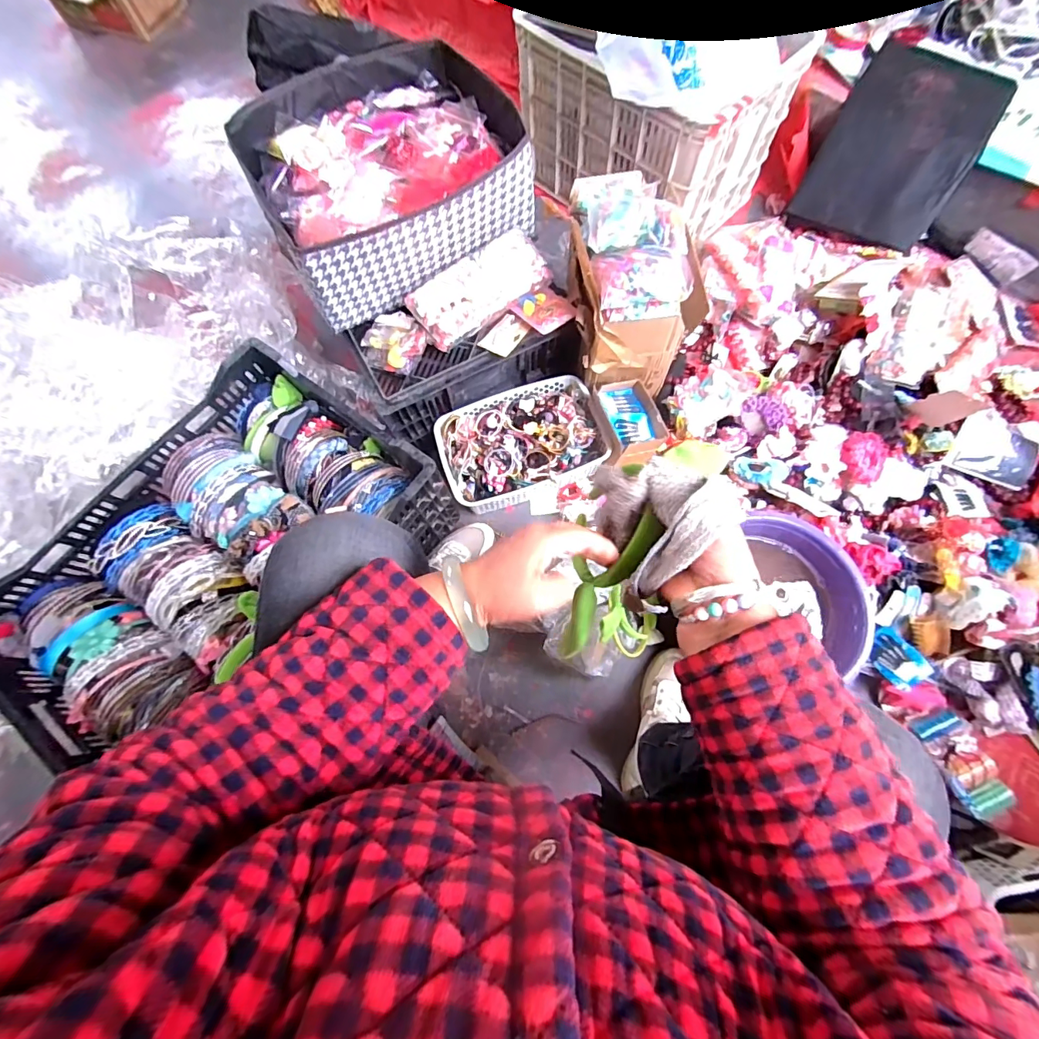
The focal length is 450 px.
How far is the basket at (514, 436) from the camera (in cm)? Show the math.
Opposite edges: (445, 478), (601, 415)
Physical size ≈ 31.4 cm
Apparent size = √((601 - 445)² + (478 - 415)²) = 168 px
Distance = focal length · physical size / apparent size = 450 · 31.4 / 168 = 84.1 cm
